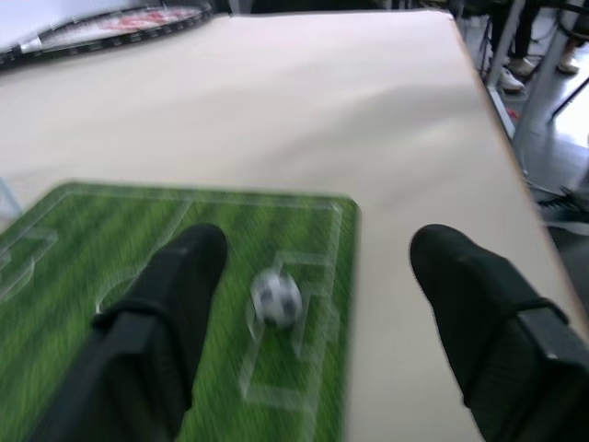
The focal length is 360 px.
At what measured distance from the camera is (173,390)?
0.248 feet

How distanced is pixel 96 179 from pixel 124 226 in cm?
8.5

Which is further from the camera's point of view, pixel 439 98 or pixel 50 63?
pixel 50 63

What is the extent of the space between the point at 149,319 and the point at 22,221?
0.255 metres

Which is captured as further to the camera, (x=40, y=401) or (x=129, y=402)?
(x=40, y=401)

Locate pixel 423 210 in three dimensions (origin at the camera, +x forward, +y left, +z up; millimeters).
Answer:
(228, -81, 8)

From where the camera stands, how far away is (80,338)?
17.6cm

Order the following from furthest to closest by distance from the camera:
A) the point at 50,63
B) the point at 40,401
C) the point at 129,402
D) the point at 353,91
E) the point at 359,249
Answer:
the point at 50,63 → the point at 353,91 → the point at 359,249 → the point at 40,401 → the point at 129,402

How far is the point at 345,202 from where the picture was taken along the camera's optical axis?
24.1cm

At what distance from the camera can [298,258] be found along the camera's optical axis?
20.4cm

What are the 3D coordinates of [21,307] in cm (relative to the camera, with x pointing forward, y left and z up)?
(19.7, 15.0, -4.7)

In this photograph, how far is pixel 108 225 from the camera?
0.811ft

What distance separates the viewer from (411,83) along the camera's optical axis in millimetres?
375

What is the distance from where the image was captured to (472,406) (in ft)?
0.256

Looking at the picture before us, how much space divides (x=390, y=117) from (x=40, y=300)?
29.6cm

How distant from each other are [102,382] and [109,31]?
0.716 meters

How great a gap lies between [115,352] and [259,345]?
0.106 meters

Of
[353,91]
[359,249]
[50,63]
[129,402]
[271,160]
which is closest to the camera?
[129,402]

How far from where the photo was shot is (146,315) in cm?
7.2

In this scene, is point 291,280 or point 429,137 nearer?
point 291,280

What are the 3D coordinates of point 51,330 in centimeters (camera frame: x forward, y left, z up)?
(18.2, 12.3, -5.5)

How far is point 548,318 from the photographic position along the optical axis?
0.066 m

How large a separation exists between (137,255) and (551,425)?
0.211 meters
